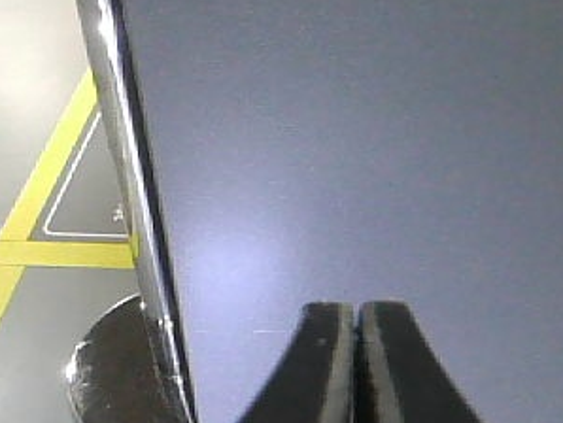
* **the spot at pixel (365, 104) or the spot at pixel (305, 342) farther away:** the spot at pixel (365, 104)
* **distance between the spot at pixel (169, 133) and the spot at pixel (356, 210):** 0.130 meters
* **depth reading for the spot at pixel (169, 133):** 0.582 meters
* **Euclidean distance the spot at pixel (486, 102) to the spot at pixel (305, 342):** 0.454 meters
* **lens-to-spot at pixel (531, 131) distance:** 0.547 meters
